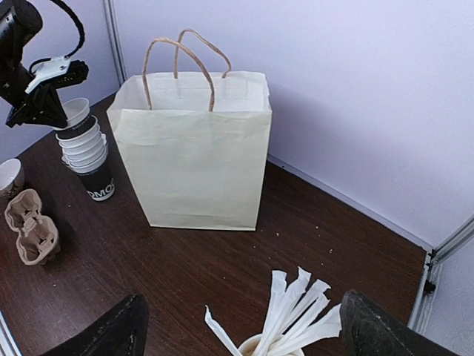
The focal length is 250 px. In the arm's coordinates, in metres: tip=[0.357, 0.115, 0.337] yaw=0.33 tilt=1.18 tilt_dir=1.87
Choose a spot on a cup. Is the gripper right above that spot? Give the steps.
Cup: pixel (247, 348)
Going straight down, the gripper lands at: (233, 347)
Offset right in the picture ≈ 0.019 m
Offset up in the picture ≈ 0.003 m
Picture right, in the arm's axes = (cos(yaw), sin(yaw)) = (cos(0.33), sin(0.33)) = (0.946, 0.324)
Picture up, in the arm's axes = (-sin(yaw), cos(yaw)) = (-0.324, 0.946)
Move = offset right × picture right + offset up × picture up = 0.019 × (0.946, 0.324) + 0.003 × (-0.324, 0.946) = (0.017, 0.009) m
New position = tip + move = (0.357, 0.115) + (0.017, 0.009) = (0.374, 0.124) m
Length of the move = √(0.017² + 0.009²) = 0.019 m
Lined up (within 0.02 m)? 0.019 < 0.02, so yes
